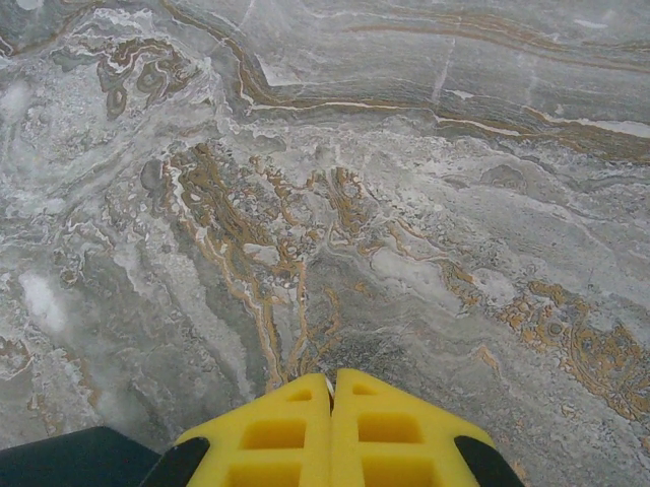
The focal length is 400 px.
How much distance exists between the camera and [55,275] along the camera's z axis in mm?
172

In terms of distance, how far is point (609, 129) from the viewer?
16.8 centimetres

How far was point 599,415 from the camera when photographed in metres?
0.138

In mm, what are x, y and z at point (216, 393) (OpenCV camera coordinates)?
(-42, 57, 152)

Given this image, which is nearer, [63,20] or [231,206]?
[231,206]

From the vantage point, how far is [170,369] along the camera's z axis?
15.6 centimetres

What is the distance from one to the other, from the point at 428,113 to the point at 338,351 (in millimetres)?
112

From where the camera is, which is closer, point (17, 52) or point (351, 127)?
point (351, 127)

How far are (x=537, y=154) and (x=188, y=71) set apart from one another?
6.65 inches

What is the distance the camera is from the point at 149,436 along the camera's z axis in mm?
149

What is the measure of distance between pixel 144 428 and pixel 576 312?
0.170 metres

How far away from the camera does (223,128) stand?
18.6cm

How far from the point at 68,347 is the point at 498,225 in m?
0.183

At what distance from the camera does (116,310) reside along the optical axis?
165 millimetres

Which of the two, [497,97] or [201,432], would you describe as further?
[497,97]

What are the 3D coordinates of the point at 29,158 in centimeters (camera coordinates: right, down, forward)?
(-14.4, -4.2, 19.1)

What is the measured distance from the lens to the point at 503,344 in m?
0.147
